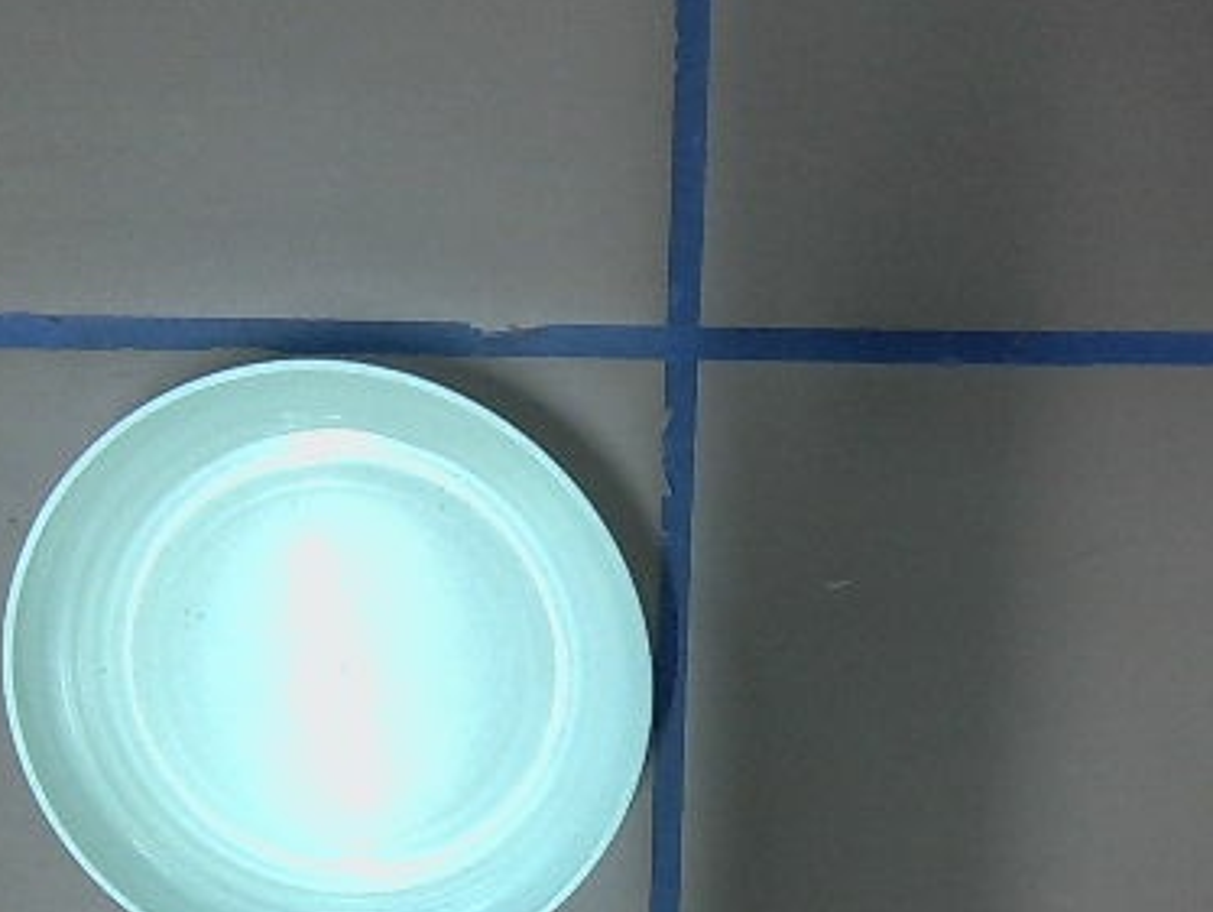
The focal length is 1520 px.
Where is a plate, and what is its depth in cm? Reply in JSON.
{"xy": [332, 666], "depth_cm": 47.6}
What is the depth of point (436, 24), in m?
0.429
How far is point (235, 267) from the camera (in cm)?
44.9
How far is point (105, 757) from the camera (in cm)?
47.8
